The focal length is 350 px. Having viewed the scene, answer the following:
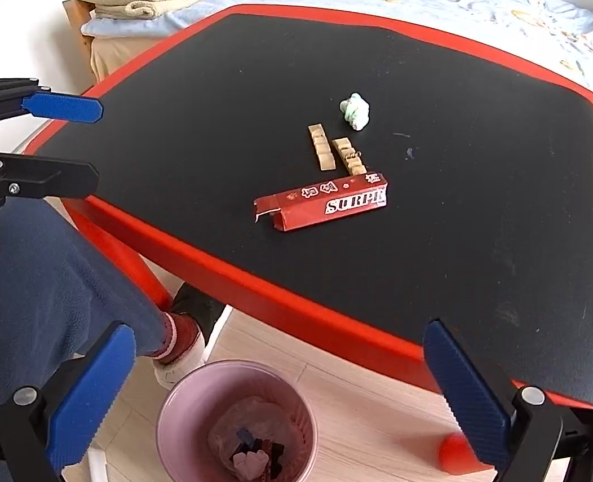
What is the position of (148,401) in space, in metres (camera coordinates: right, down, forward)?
(-0.288, 0.324, 0.593)

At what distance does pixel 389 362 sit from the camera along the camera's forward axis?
0.195 metres

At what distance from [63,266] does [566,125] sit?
22.13 inches

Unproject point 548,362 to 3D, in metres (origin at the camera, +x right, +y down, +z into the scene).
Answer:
(0.158, 0.077, 0.164)

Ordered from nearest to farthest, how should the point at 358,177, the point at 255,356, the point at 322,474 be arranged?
1. the point at 358,177
2. the point at 322,474
3. the point at 255,356

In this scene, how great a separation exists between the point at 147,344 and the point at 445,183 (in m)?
0.410

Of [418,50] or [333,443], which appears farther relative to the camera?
[333,443]

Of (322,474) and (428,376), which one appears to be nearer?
(428,376)

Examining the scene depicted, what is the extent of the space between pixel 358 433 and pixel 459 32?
0.855 meters

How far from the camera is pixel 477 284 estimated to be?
202 mm

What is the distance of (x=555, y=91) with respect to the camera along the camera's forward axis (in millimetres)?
355

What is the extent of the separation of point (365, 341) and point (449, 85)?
31.7 centimetres

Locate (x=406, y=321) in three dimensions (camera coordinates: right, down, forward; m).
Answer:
(0.064, 0.047, 0.192)

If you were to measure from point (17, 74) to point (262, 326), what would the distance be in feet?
4.677

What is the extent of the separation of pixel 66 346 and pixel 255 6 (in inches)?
25.27

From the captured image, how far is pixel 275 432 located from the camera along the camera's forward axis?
543 mm

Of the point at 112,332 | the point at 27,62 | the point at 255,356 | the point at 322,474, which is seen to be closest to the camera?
the point at 112,332

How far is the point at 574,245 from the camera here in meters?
0.213

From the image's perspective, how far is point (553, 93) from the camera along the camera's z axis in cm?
35.0

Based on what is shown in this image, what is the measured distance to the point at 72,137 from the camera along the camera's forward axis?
328mm

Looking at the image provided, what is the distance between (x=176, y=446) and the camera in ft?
1.322

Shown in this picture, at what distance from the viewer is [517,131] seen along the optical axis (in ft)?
0.973
